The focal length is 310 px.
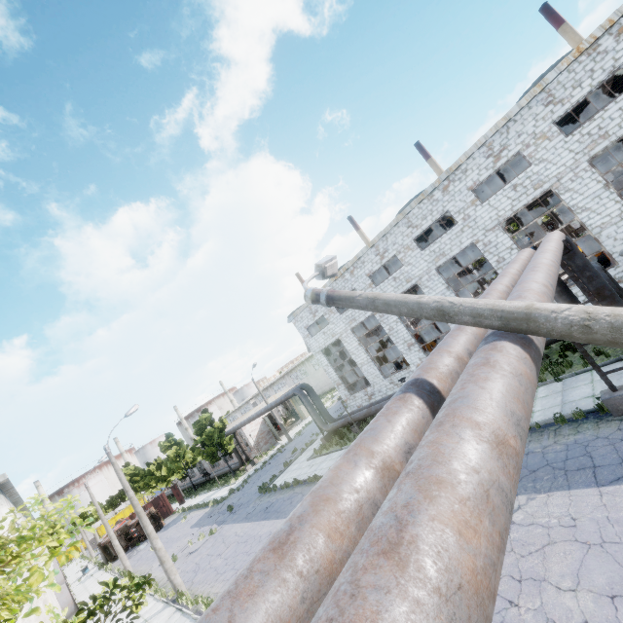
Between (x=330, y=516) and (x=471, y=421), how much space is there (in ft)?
3.71

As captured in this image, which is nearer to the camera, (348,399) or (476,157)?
(476,157)

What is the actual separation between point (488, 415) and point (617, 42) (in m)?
20.8

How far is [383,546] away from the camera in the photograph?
133cm

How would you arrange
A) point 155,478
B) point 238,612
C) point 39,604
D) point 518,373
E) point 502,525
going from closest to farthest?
point 502,525
point 238,612
point 518,373
point 39,604
point 155,478

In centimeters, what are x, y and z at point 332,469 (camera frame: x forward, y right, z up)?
(254, 17, -129)

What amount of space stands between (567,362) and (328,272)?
12.6 m

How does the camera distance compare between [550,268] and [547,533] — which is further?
[547,533]

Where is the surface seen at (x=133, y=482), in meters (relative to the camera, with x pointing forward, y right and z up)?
(63.50, -36.21, -34.83)

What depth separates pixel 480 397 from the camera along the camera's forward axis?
7.26ft

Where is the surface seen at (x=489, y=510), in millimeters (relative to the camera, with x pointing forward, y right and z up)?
(1503, 857, -960)

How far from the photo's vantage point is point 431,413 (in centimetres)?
320

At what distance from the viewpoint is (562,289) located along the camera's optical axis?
11.5 meters

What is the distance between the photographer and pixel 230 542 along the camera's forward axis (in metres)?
19.3

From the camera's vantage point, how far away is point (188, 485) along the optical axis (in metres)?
52.6

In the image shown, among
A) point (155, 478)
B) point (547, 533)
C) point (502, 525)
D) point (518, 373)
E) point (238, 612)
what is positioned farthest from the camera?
point (155, 478)

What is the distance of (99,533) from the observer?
7769 centimetres

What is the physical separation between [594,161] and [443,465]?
37616 mm

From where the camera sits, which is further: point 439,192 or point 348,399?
point 348,399

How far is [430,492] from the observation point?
60.5 inches

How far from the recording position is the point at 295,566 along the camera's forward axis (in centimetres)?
183

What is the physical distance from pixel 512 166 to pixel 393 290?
60.0 feet

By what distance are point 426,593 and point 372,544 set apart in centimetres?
27
